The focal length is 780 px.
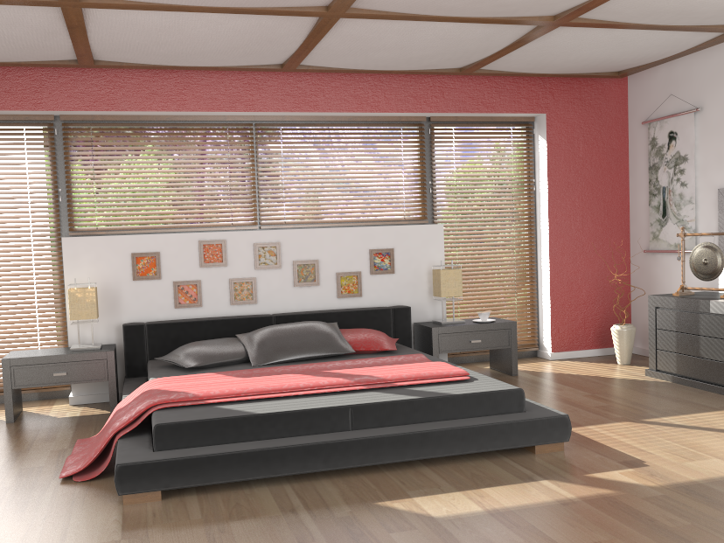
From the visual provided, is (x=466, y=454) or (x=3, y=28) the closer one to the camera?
(x=466, y=454)

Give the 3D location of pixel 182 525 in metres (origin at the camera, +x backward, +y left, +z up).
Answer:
(-3.04, 0.71, -1.00)

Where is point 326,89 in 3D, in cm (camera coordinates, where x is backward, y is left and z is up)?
(-608, 28, 141)

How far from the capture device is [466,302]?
665 cm

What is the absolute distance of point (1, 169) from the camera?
221 inches

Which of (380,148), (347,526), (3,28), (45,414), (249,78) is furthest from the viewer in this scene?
(380,148)

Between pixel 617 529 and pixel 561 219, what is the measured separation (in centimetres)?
416

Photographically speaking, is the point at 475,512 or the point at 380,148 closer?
the point at 475,512

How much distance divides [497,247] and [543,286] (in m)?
0.54

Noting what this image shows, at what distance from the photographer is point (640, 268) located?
6754 mm

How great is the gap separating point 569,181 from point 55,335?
435 cm

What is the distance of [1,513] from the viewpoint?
3248 millimetres

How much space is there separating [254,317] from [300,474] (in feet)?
7.15

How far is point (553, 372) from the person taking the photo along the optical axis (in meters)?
6.11

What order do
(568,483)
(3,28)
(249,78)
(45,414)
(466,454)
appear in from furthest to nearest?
(249,78)
(45,414)
(3,28)
(466,454)
(568,483)

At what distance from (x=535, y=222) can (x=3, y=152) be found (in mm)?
4321

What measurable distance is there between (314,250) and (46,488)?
2895 mm

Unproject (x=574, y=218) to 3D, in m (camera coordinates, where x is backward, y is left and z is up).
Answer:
(-6.72, -1.83, 0.46)

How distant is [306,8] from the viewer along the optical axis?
430 centimetres

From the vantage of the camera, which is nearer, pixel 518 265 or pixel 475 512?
pixel 475 512

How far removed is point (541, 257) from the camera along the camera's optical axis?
679 cm

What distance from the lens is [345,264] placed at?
19.9 feet

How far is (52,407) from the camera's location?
17.9 feet
